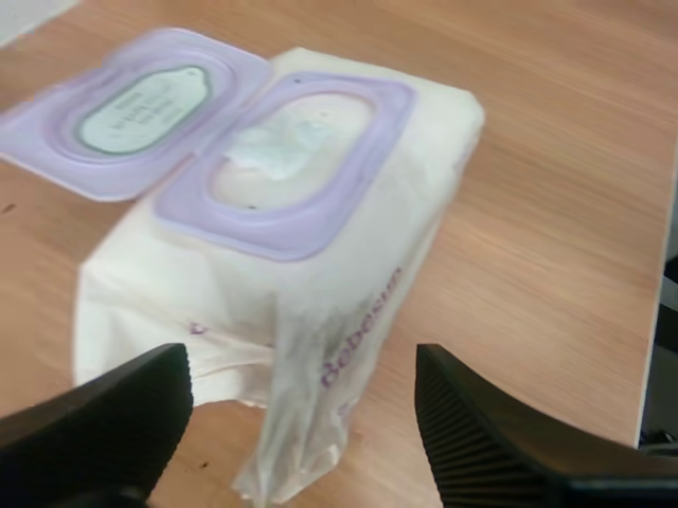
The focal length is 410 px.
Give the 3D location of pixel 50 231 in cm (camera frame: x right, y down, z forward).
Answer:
(-15.8, -1.2, 21.7)

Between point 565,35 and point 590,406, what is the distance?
1.034ft

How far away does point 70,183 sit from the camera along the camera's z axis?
143mm

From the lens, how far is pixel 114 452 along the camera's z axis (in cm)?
8.2

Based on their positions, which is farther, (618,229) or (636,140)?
(636,140)

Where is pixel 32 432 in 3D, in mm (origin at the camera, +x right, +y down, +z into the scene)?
(-49, 28, 64)

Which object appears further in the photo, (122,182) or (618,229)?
(618,229)

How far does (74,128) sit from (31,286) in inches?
3.65

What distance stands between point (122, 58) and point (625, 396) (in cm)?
29.7

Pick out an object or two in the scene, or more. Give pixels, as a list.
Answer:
- pack (287,265)
- wipe (269,148)

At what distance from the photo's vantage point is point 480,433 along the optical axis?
7.1 cm

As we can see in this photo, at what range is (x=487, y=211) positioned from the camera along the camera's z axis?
256 millimetres

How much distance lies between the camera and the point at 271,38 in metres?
0.314

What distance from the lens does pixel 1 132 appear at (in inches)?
5.89

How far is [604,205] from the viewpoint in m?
0.268

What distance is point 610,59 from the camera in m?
0.346

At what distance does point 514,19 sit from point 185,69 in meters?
0.306

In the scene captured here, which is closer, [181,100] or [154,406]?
[154,406]
